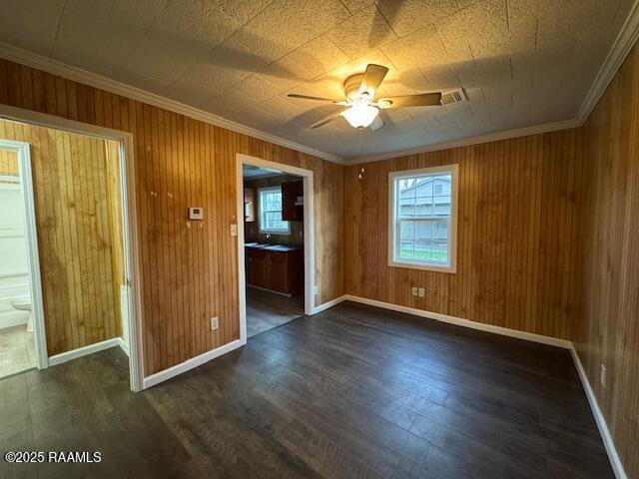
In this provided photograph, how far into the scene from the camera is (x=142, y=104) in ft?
7.11

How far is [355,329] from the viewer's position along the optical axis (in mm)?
3441

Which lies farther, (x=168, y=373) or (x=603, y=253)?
(x=168, y=373)

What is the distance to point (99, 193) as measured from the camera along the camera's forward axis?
9.62 ft

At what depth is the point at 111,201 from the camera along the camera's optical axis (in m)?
2.96

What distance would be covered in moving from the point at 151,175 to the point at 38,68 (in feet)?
2.84

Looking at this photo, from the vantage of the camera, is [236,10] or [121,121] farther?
[121,121]

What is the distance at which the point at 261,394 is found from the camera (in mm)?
2174

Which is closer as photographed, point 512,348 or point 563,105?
point 563,105

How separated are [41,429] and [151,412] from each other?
0.67m

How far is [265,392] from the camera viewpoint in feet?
7.22

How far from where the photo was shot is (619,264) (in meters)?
1.60

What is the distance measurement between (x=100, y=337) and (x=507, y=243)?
491 centimetres

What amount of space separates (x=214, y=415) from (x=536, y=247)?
12.1 feet

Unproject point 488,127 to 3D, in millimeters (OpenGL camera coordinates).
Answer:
(1914, 1270, -2955)

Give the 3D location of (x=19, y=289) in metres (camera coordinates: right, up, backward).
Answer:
(-4.61, -0.77, -4.02)

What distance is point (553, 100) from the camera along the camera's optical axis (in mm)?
2295

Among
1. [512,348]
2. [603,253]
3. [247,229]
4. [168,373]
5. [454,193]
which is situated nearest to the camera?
[603,253]

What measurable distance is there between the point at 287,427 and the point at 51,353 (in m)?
2.56

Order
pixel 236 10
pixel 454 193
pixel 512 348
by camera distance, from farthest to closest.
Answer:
pixel 454 193
pixel 512 348
pixel 236 10

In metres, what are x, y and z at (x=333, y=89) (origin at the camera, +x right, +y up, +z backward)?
(0.11, 1.19, -2.07)

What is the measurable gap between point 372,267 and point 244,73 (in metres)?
3.35

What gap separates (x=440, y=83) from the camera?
6.56 ft
